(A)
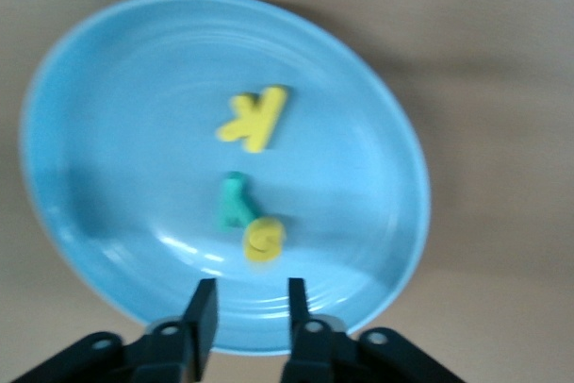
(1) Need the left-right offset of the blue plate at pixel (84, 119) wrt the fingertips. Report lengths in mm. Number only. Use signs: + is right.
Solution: -83
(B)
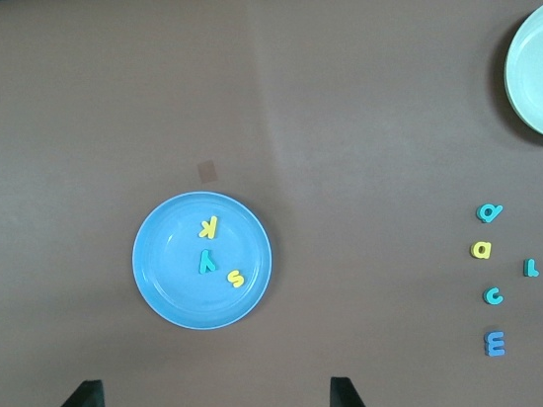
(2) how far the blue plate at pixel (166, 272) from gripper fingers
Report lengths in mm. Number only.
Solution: 413
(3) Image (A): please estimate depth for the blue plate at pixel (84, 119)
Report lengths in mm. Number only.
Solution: 178
